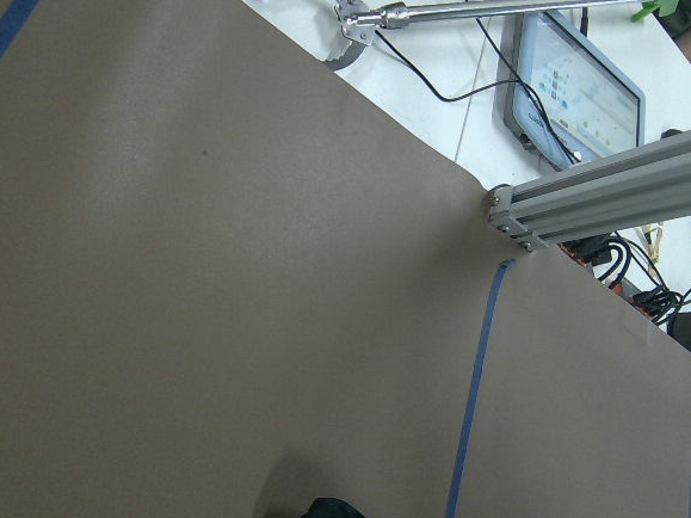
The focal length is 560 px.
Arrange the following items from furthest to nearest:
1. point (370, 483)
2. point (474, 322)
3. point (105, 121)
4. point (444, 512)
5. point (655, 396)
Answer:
point (655, 396)
point (474, 322)
point (444, 512)
point (370, 483)
point (105, 121)

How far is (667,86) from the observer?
1.040 metres

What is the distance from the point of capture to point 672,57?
1.072m

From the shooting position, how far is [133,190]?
32.0 centimetres

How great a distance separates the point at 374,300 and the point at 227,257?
0.119 m

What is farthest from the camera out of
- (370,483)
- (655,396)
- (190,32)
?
(655,396)

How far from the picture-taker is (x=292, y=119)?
394 mm

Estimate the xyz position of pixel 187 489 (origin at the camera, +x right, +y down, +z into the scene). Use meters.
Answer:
(-0.089, 0.130, 0.310)

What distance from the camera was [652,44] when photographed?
3.361 feet

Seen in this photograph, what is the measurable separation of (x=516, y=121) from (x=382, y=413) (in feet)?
1.482

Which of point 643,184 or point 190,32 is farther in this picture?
point 643,184

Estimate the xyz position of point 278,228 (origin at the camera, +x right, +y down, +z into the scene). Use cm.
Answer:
(-4.5, -2.0, 37.3)

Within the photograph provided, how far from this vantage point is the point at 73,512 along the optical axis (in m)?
0.275

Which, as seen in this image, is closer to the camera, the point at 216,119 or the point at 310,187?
the point at 216,119

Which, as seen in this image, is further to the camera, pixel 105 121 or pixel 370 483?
pixel 370 483

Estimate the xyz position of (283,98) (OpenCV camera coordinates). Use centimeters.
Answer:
(-4.3, -11.2, 39.2)

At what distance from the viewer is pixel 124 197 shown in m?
0.316

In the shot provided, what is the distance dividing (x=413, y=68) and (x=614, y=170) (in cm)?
29.1

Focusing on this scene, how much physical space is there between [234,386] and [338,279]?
106 millimetres

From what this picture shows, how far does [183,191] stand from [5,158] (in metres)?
0.093

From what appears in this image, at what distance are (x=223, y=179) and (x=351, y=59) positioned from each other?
0.265 metres

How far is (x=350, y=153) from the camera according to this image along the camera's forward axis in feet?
1.376

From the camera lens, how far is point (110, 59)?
325 mm
